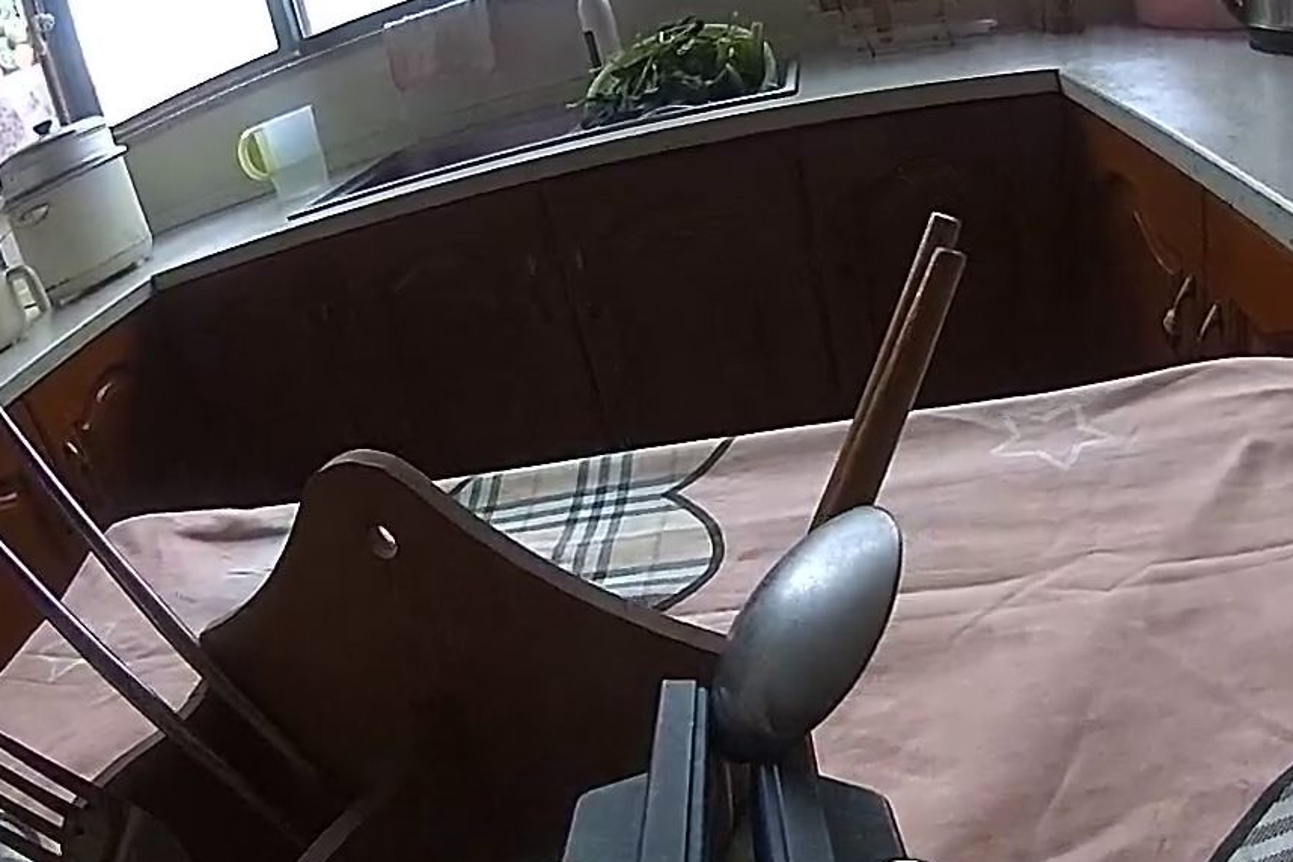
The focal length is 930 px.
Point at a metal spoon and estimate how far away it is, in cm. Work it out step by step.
Pixel: (805, 633)
Edge pixels: (722, 751), (889, 517)
Size in the image = sqrt((889 - 722)**2 + (751 - 517)**2) = 287 px
Physical size ~ 3.5 cm
Distance from the camera = focal length * physical size / size in the image = 930 * 3.5 / 287 = 11.3 cm
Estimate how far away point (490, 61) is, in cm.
162.4
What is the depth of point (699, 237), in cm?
123.3
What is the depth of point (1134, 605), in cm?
32.8
